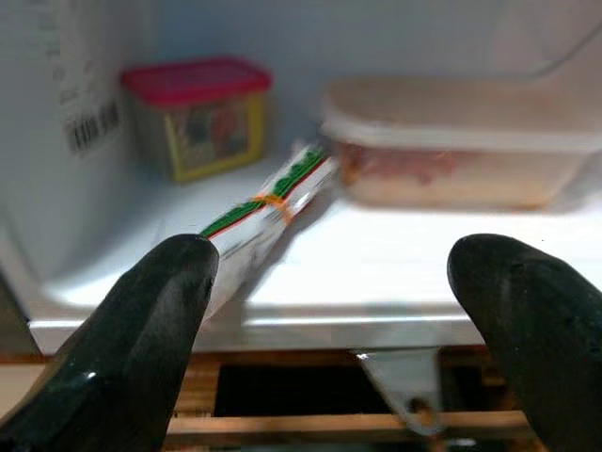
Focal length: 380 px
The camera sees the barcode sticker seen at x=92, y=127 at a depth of 7.7 in.
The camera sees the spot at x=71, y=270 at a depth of 6.9 in.
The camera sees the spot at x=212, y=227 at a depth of 6.8 in.
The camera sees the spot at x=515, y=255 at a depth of 3.1 in.
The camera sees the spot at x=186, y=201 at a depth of 9.1 in.
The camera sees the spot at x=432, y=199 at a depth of 8.8 in.
